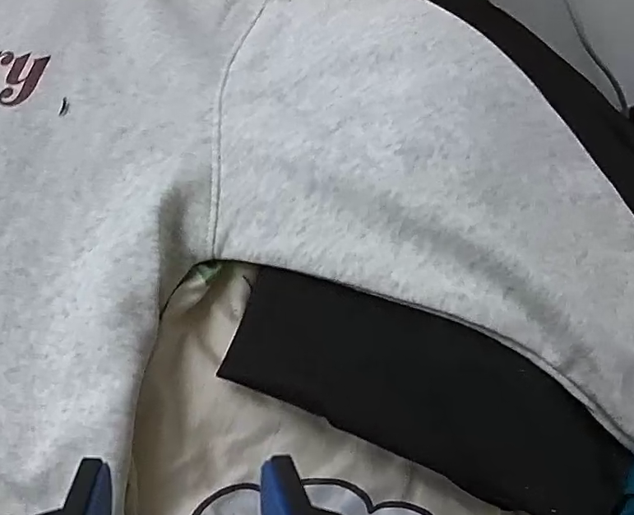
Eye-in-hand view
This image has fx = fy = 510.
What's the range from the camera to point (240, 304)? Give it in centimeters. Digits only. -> 28.3
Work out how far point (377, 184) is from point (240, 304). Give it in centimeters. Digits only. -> 10.2
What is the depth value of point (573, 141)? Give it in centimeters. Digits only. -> 33.1
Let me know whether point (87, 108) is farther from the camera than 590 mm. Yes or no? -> no
